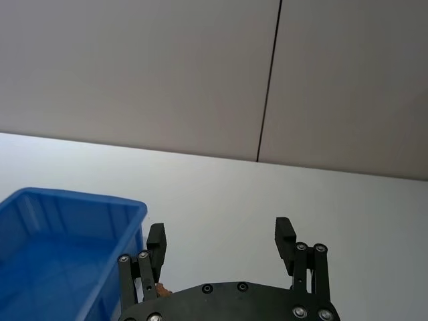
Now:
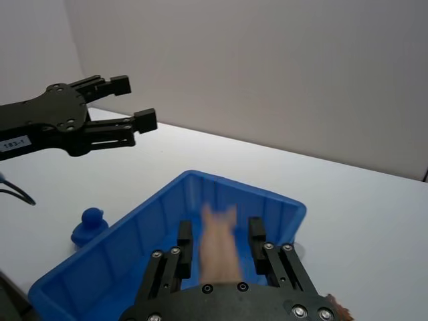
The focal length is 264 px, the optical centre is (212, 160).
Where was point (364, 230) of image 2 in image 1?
[208, 213]
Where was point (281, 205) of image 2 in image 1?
[125, 208]
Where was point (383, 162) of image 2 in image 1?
[226, 149]
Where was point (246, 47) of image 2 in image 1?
[85, 46]
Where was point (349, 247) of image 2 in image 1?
[195, 231]
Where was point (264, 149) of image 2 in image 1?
[123, 150]
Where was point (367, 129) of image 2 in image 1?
[209, 122]
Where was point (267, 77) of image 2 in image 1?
[113, 77]
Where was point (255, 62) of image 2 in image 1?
[97, 62]
